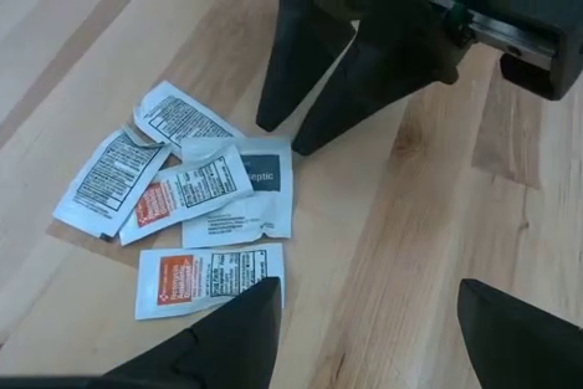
### So how far away from us is the white packet located at (106, 188) in this picture?
A) 12.2 centimeters
B) 18.5 centimeters
B) 18.5 centimeters

### Actual length of the white packet located at (106, 188), please.
A) 4.7 centimeters
B) 2.5 centimeters
A) 4.7 centimeters

### wondering how long the orange-label packet located at (192, 188) is
A) 10.1 centimeters
B) 18.7 centimeters
C) 5.4 centimeters
D) 2.9 centimeters
C) 5.4 centimeters

### What distance separates the orange-label packet located at (192, 188) from the white packet located at (106, 188)?
A) 3.9 centimeters
B) 6.7 centimeters
A) 3.9 centimeters

